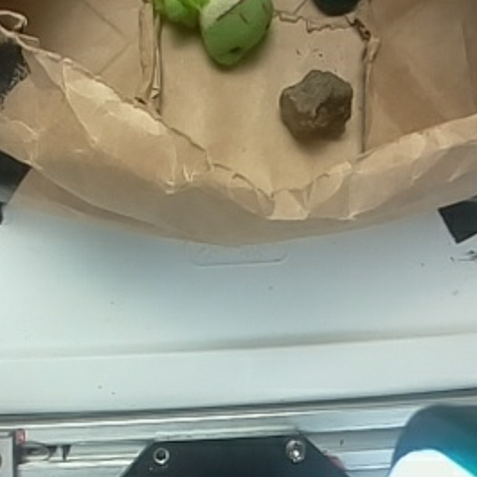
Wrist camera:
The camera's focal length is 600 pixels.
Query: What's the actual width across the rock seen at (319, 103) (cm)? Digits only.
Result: 3.3
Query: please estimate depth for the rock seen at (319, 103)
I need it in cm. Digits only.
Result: 27.0
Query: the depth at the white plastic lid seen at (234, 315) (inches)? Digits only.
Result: 11.4
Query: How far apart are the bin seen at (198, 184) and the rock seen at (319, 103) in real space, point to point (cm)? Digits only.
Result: 14.4
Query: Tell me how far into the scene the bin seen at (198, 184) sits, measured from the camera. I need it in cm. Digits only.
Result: 15.2
